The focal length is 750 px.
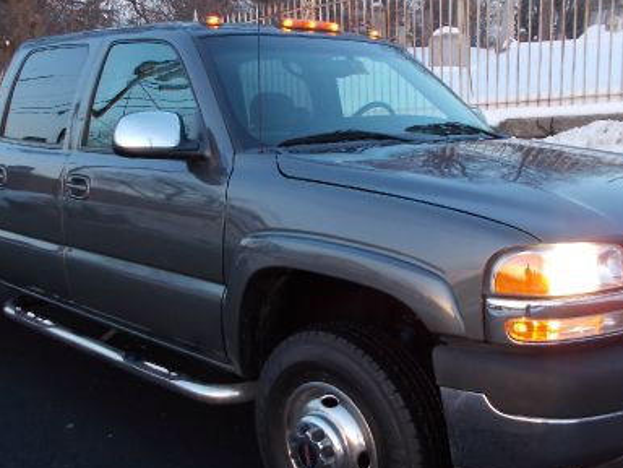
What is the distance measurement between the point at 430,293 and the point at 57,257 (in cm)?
227

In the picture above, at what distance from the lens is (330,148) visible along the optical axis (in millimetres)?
3022

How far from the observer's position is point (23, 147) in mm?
4094

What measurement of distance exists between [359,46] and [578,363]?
7.55 ft

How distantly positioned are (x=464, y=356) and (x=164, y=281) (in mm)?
1471

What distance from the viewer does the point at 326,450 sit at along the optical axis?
8.43 ft

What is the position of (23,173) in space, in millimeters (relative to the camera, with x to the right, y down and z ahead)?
(-1520, -319, 3997)

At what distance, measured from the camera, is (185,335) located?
10.3 ft

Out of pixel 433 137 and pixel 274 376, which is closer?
pixel 274 376

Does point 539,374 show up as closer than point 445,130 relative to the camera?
Yes

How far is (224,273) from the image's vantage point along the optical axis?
289 centimetres

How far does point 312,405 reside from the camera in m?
2.65

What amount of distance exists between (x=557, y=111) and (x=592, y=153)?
20.6 ft

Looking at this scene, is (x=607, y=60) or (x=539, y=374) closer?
(x=539, y=374)

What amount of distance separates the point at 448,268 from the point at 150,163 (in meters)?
1.53

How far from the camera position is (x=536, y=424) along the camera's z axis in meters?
2.08

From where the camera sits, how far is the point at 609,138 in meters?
8.23

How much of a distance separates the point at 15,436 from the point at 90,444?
402 mm

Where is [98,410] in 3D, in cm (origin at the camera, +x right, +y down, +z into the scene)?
(-111, 92, 390)

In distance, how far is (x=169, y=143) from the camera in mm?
2862

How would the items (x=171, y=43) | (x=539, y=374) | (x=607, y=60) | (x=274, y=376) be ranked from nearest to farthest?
(x=539, y=374), (x=274, y=376), (x=171, y=43), (x=607, y=60)

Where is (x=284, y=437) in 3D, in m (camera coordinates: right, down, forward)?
(-0.10, 0.76, 2.77)

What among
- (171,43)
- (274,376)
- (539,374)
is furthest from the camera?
(171,43)
